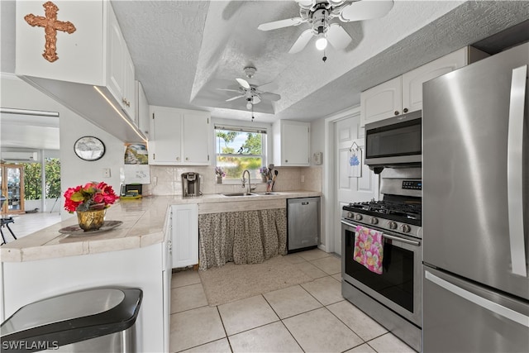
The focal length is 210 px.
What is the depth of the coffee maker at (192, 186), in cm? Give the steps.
Edge pixels: (191, 171), (191, 196)
Actual span ≈ 36.9 cm
Span in pixels = 196 - 171 = 25 px
Depth = focal length × actual span / span in pixels = 210 × 36.9 / 25 = 310.0 cm
